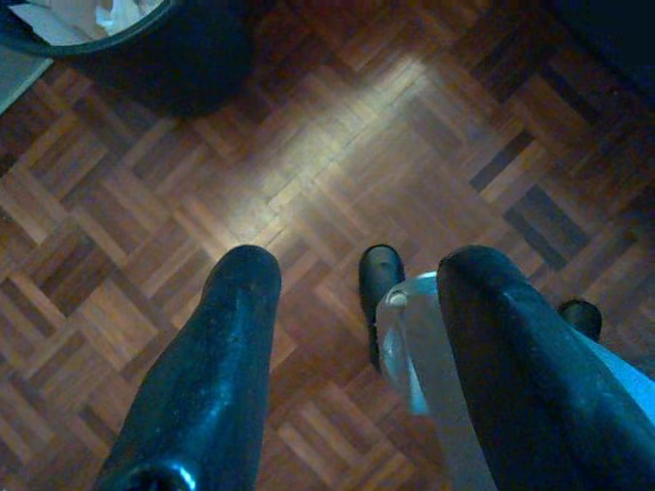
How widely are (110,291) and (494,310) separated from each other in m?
0.730

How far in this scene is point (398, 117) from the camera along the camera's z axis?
25.48 inches

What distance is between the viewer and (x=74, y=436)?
69.3cm

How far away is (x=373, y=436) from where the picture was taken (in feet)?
2.157

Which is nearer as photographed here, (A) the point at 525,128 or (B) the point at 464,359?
(B) the point at 464,359

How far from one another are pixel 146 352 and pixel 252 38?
0.540 meters

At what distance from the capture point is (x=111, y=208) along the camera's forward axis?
68.8 cm

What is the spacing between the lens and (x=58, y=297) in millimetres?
695

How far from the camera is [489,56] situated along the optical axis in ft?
2.094

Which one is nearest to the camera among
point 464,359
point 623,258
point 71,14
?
point 464,359

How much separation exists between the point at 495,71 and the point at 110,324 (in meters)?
0.746

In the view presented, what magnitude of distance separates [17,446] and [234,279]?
0.861 meters

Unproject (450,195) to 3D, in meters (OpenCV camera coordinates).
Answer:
(0.195, -0.077, 0.644)

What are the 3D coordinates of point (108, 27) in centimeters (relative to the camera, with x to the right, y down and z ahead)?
(-27.6, -27.9, 52.5)

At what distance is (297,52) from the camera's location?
2.155ft

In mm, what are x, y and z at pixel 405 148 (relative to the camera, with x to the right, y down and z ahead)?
(125, -151, 647)

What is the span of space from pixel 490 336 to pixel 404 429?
64.9cm

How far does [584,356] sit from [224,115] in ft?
2.223

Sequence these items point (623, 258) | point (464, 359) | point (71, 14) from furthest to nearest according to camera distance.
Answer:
point (623, 258), point (71, 14), point (464, 359)

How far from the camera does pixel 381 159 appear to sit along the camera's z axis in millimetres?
650

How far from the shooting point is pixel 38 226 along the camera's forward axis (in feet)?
2.288

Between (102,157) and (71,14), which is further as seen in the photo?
(102,157)

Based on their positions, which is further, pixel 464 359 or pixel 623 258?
pixel 623 258
